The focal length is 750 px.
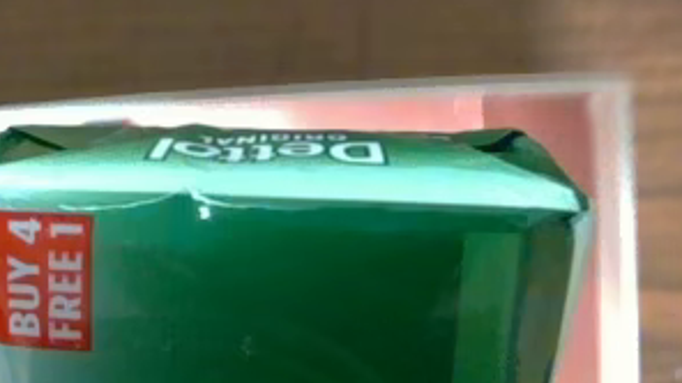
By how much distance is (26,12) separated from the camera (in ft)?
0.69

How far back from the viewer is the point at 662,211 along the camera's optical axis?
0.23 m

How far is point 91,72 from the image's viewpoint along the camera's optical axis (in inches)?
8.39

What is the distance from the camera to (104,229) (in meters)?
0.06

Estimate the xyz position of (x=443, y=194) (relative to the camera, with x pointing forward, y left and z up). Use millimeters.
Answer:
(57, -7, 0)

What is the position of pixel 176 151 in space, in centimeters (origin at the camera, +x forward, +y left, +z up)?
(6.2, 1.4, 0.3)

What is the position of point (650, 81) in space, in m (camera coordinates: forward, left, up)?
(0.226, -0.088, 0.031)

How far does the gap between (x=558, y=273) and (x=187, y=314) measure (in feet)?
0.09

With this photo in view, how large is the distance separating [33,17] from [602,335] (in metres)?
0.17

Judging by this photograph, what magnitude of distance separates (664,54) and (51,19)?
0.18 metres

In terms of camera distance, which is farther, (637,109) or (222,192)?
(637,109)

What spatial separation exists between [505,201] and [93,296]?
3.2 centimetres

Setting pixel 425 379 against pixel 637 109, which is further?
pixel 637 109

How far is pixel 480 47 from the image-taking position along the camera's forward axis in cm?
22.1

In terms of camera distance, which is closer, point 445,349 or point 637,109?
point 445,349

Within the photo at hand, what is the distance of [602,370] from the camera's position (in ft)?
0.49

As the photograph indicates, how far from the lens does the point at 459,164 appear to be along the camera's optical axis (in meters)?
0.06

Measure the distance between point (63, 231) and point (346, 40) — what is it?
171 mm

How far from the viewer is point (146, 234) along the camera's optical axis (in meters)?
0.06

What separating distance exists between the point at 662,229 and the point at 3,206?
214mm

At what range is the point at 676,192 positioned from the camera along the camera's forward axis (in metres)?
0.23
